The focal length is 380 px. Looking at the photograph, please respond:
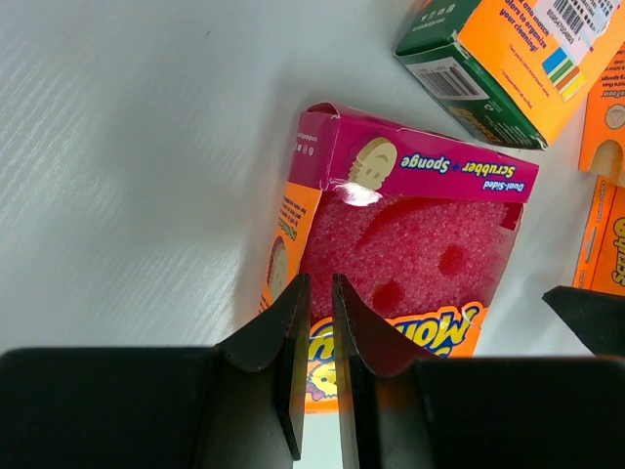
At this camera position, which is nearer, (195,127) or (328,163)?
(328,163)

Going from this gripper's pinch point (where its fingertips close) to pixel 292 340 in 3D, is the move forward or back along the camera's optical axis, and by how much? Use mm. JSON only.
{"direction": "back", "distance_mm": 64}

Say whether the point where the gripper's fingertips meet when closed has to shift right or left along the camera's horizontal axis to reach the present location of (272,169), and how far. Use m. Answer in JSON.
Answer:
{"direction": "left", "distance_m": 0.021}

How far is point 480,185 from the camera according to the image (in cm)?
15.9

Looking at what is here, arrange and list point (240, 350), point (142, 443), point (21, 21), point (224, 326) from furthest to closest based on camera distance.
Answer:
point (224, 326) → point (21, 21) → point (240, 350) → point (142, 443)

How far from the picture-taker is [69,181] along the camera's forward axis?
0.467 feet

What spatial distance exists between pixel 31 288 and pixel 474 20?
0.194 m

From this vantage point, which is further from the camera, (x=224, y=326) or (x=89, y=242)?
(x=224, y=326)

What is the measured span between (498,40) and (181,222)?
14.2 cm

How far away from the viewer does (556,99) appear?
153mm

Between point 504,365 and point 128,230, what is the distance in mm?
154

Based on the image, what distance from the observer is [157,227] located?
15.9 centimetres

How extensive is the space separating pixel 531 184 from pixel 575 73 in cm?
4.7

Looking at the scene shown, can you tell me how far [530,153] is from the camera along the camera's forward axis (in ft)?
0.726

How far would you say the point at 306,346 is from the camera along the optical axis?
0.422 feet

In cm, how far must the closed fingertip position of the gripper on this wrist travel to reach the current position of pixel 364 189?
4.1

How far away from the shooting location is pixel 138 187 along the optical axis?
151 millimetres

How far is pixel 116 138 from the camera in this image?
144mm

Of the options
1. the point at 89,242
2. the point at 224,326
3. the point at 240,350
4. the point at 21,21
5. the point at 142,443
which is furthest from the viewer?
the point at 224,326

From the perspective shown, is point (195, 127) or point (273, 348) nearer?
point (273, 348)

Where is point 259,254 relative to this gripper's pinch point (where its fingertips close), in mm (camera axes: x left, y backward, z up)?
(28, -29, 10)

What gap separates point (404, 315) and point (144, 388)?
142mm

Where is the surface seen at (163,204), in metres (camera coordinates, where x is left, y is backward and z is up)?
(0.063, -0.157, 0.013)

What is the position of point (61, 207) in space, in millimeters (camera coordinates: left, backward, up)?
(98, -144, 10)

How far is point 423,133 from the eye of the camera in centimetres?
14.1

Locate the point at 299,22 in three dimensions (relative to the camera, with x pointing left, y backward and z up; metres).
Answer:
(0.007, -0.155, 0.087)
